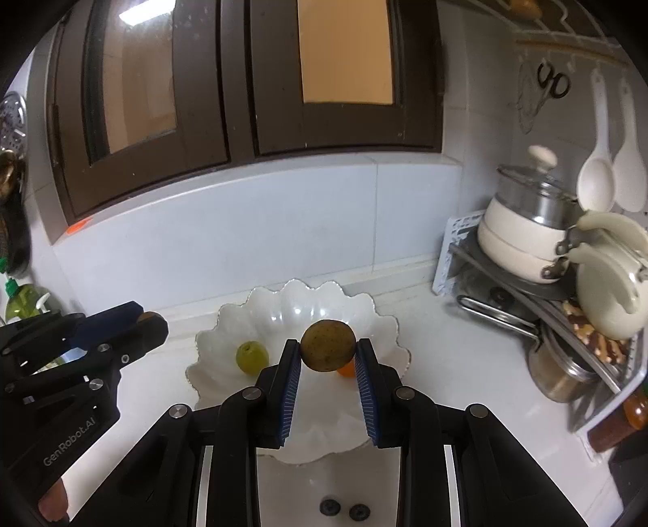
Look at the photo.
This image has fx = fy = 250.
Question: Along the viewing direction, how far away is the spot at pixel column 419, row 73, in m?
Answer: I'd estimate 0.320 m.

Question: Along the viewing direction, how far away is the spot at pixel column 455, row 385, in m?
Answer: I'd estimate 0.307 m.

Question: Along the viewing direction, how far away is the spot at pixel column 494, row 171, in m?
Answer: I'd estimate 0.406 m.

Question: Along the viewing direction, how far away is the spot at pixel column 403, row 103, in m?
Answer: I'd estimate 0.355 m.

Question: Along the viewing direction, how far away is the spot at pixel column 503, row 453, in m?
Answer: I'd estimate 0.044 m.

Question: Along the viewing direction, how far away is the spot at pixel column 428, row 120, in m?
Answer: I'd estimate 0.382 m.

